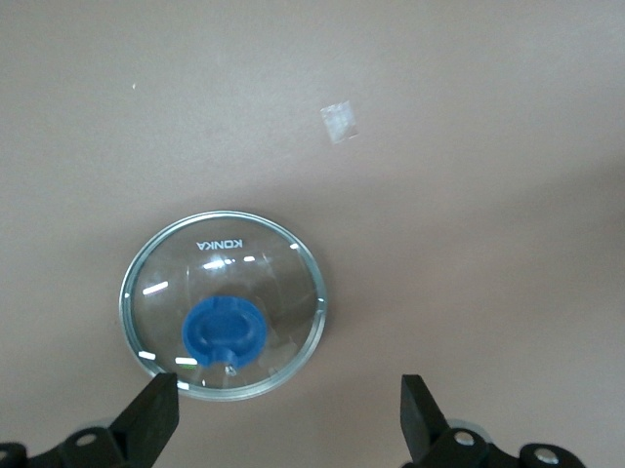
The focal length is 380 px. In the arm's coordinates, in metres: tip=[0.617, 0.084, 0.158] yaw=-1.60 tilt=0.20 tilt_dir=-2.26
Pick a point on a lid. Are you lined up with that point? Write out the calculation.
Lid: pixel (222, 297)
Going straight down, the gripper lands at: (272, 270)
Error right in the picture: about -0.041 m
Error up in the picture: about -0.010 m
Picture right, in the arm's axes = (cos(yaw), sin(yaw)) = (cos(-1.60), sin(-1.60)) = (-0.029, -1.000)
Picture up, in the arm's axes = (-sin(yaw), cos(yaw)) = (1.000, -0.029)
Move = error right * picture right + error up * picture up = -0.041 * (-0.029, -1.000) + (-0.010) * (1.000, -0.029) = (-0.009, 0.041) m
Target = tip + move = (0.617, 0.084) + (-0.009, 0.041) = (0.608, 0.125) m
Length of the move = sqrt((-0.009)^2 + 0.041^2) = 0.042 m
Lined up (within 0.02 m)? 0.042 >= 0.02, so no
